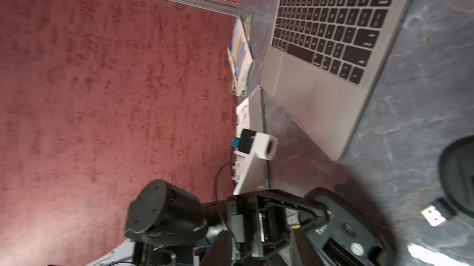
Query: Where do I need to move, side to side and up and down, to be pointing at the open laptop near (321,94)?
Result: Right 8.9 cm, up 0.2 cm.
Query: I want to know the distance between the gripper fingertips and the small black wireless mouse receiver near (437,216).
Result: 16.3 cm.
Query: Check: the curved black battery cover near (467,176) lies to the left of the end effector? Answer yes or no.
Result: No.
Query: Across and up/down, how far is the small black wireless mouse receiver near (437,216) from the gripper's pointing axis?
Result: Right 14.7 cm, down 4.5 cm.
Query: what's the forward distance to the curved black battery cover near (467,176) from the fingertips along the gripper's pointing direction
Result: 5.1 cm.
